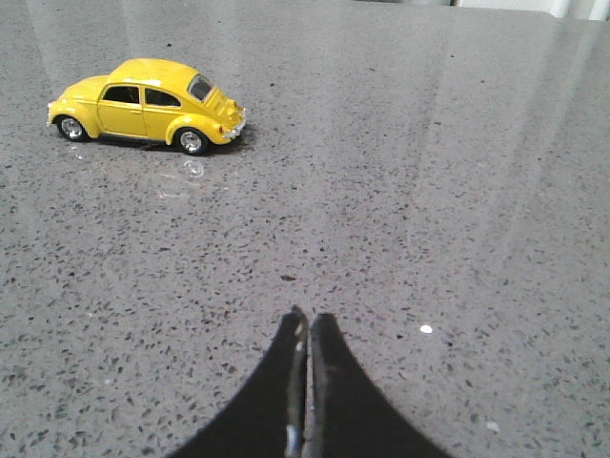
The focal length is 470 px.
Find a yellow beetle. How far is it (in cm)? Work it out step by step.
Pixel: (153, 99)
Endpoints: (63, 94), (244, 114)
Size in pixels = √((244 - 63)² + (114 - 94)²) = 182 px
Real size ≈ 10.1 cm
Distance from the camera = focal length × real size / size in pixels = 470 × 10.1 / 182 = 26.1 cm
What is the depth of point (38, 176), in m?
0.240
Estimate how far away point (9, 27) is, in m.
0.431
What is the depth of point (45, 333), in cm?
16.3
